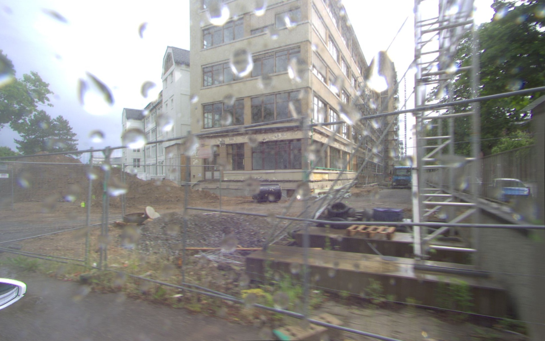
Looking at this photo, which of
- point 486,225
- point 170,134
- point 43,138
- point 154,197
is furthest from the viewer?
point 43,138

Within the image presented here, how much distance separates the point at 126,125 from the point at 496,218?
8971cm

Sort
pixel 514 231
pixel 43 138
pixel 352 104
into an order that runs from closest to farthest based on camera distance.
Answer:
pixel 514 231
pixel 352 104
pixel 43 138

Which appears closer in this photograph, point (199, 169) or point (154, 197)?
point (154, 197)

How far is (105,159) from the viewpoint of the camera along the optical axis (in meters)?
4.48

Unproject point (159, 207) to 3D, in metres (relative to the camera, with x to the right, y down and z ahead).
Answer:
(-6.12, 1.67, 15.11)

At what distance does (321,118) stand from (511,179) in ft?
98.6

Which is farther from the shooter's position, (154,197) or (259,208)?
(154,197)

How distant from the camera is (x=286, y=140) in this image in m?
24.7

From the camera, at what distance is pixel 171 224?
24.5 ft

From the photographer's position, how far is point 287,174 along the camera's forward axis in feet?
80.7

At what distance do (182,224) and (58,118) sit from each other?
83507mm

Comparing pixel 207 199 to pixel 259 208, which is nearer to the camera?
pixel 259 208

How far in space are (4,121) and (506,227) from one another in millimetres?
24405

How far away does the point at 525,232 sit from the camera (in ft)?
8.37

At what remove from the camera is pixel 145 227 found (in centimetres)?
741

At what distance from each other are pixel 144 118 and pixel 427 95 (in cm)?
8177

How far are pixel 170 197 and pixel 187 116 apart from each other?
2638cm

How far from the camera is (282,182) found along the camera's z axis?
2497 centimetres

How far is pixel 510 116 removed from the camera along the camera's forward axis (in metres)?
17.0

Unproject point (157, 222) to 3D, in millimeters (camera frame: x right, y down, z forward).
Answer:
(-3149, 1221, 7638)

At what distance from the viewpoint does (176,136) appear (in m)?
40.0

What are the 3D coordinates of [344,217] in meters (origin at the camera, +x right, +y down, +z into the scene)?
(1.64, 0.92, 6.35)
